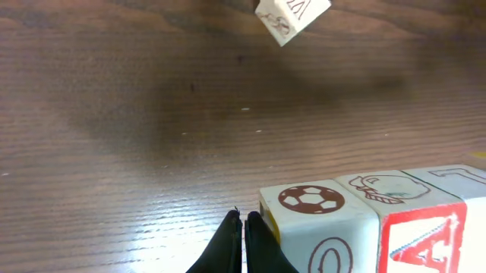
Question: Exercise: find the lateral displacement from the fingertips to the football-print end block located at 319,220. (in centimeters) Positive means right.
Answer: +2.4

